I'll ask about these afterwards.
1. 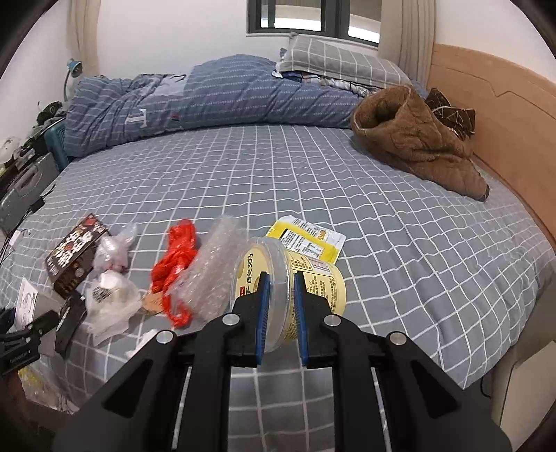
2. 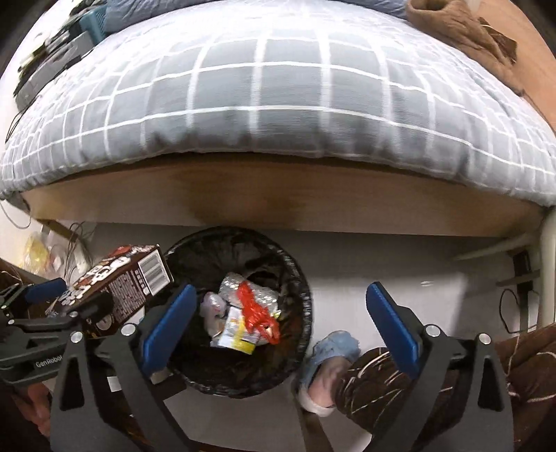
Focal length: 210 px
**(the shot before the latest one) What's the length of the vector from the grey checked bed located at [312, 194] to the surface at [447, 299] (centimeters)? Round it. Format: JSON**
{"value_cm": 32}

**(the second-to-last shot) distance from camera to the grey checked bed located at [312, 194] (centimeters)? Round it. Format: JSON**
{"value_cm": 43}

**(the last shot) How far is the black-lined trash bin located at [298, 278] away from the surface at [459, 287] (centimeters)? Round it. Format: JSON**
{"value_cm": 67}

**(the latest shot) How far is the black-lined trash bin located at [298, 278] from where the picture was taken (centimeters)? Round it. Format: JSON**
{"value_cm": 32}

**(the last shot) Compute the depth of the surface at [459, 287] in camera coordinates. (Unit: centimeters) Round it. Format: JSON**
{"value_cm": 55}

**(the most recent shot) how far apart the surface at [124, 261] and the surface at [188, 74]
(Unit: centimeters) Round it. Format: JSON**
{"value_cm": 18}

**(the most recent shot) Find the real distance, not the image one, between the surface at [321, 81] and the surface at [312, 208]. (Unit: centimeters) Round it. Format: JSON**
{"value_cm": 18}

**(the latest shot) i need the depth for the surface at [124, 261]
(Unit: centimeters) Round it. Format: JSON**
{"value_cm": 16}

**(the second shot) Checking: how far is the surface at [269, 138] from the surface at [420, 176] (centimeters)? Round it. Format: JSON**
{"value_cm": 17}

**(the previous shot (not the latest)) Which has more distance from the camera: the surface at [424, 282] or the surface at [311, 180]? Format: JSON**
{"value": "surface at [311, 180]"}

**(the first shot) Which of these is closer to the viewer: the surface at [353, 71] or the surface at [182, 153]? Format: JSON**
{"value": "surface at [182, 153]"}

